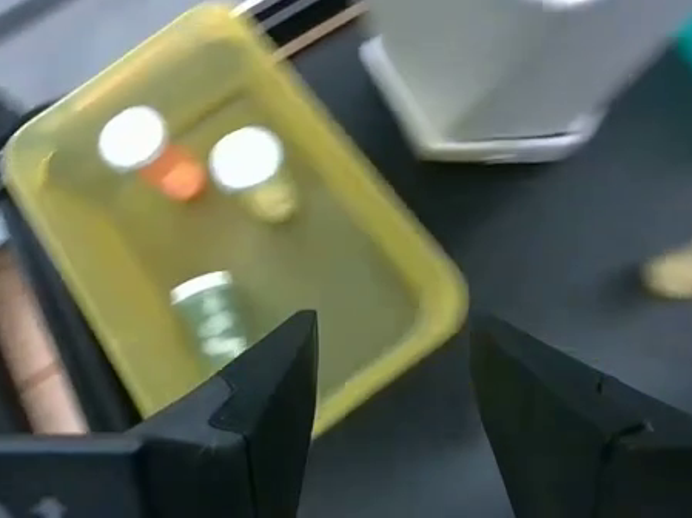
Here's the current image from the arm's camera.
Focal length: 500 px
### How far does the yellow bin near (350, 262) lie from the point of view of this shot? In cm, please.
28.5

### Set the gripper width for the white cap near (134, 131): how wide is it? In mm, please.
34

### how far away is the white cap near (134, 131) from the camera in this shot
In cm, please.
24.0

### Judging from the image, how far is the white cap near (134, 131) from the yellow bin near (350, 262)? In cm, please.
13.1

